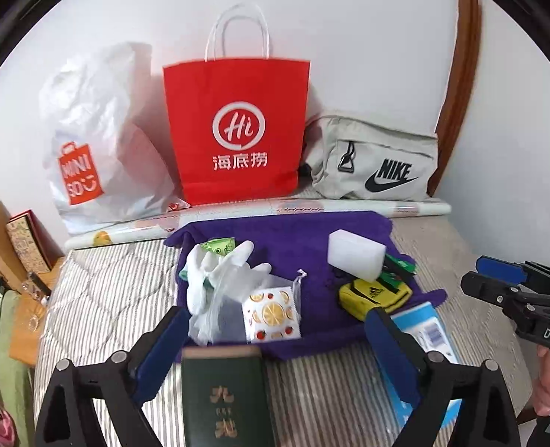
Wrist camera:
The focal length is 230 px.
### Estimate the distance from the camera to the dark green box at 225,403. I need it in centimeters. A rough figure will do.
15 cm

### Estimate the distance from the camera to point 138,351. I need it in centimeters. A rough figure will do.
6 cm

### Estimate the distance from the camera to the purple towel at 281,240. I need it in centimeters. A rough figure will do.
37 cm

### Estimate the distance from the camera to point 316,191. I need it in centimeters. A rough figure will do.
50 cm

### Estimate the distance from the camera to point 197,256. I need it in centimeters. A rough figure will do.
24 cm

